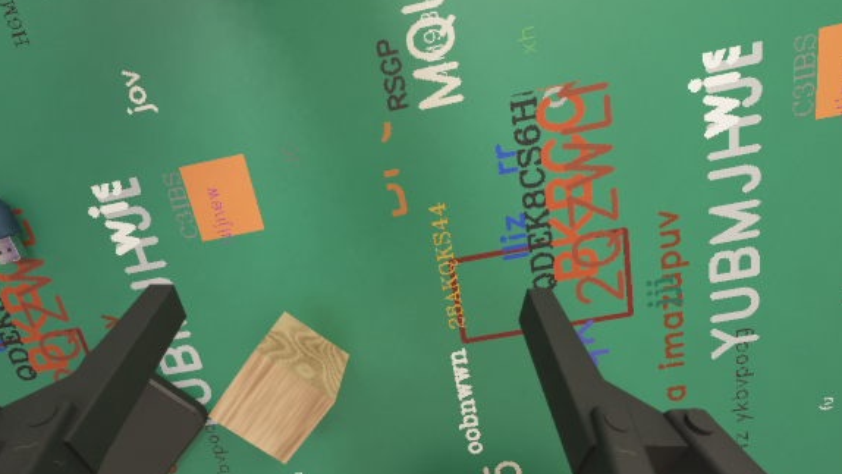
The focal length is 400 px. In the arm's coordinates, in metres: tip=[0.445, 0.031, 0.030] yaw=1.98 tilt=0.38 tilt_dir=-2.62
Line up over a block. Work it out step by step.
Block: at (282, 389)
Where the gripper would land: (378, 235)
Error right in the image ≈ -0.038 m
Error up in the image ≈ -0.059 m
Image right, in the arm's axes = (cos(yaw), sin(yaw)) = (cos(1.98), sin(1.98)) = (-0.398, 0.917)
Image up, in the arm's axes = (-sin(yaw), cos(yaw)) = (-0.917, -0.398)
Move = error right · image right + error up · image up = -0.038 · (-0.398, 0.917) + (-0.059) · (-0.917, -0.398) = (0.069, -0.011) m
Target = tip + move = (0.445, 0.031) + (0.069, -0.011) = (0.514, 0.020) m
Distance to move = √(0.069² + (-0.011)²) = 0.070 m
Lined up before the move (within 0.02 m)? 0.070 ≥ 0.02, so no
